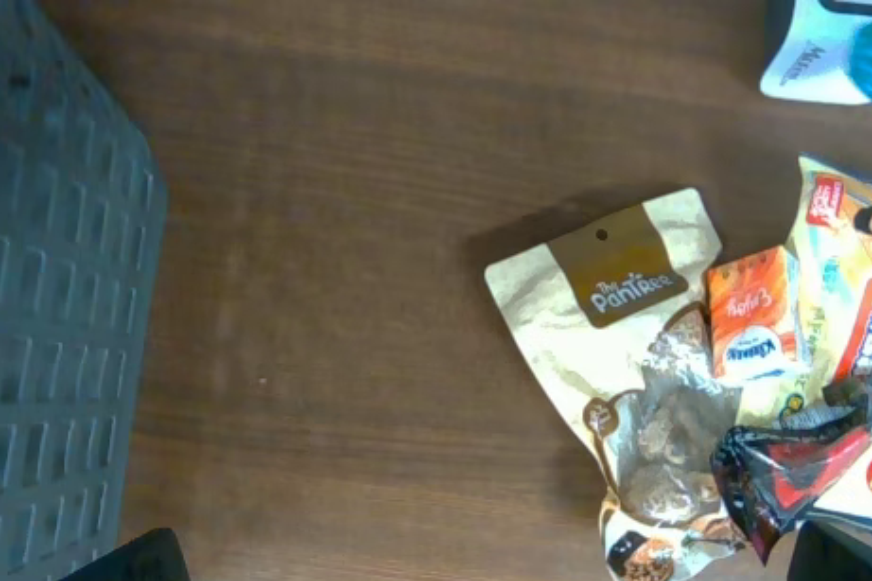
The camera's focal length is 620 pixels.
Q1. If the tan pouch at 615,284 should be pushed away from the black-red wrapper at 795,472, do the fingers go on its right or left side in the camera image?
[A] right
[B] left
A1. A

Q2. After a vertical cut through the gripper's center, which piece, right or left, should I keep to get rid of the black-red wrapper at 795,472?
[A] left
[B] right
A2. A

Q3. Is a small rightward camera yaw a good way to centre the dark grey basket at 0,284?
[A] yes
[B] no
A3. B

Q4. In the camera's view, shifting the gripper which way, left or right, would widen the sideways gap to the scanner at 810,55?
[A] right
[B] left
A4. B

Q5. Would it be wrong to say the gripper is to the left of the orange packet at 755,316 in the wrist camera image?
[A] no
[B] yes
A5. A

